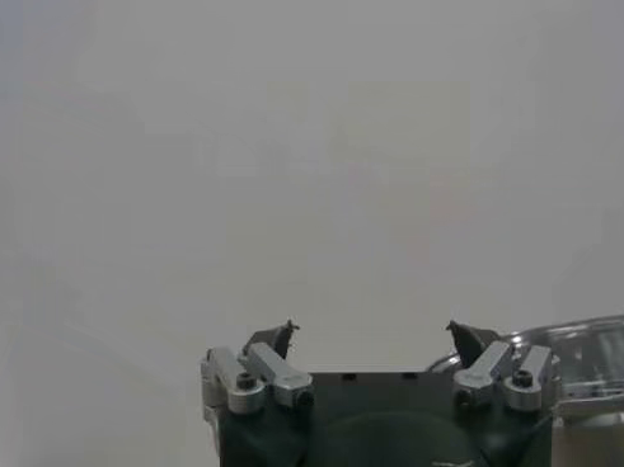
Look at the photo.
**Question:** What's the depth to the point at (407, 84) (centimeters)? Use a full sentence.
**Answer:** The z-distance from the camera to the point at (407, 84) is 72.2 centimeters.

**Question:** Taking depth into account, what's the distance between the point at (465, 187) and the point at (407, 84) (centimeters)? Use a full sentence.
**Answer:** The point at (465, 187) and the point at (407, 84) sit about 21.1 centimeters from each other.

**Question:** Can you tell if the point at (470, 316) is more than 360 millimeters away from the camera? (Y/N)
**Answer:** Y

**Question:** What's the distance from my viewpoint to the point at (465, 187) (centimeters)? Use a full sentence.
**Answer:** The camera sees the point at (465, 187) at a depth of 74.0 centimeters.

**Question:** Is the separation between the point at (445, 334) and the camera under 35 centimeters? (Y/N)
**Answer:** N

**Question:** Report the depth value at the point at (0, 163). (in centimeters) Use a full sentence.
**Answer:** In camera coordinates, the point at (0, 163) has a depth of 67.9 centimeters.

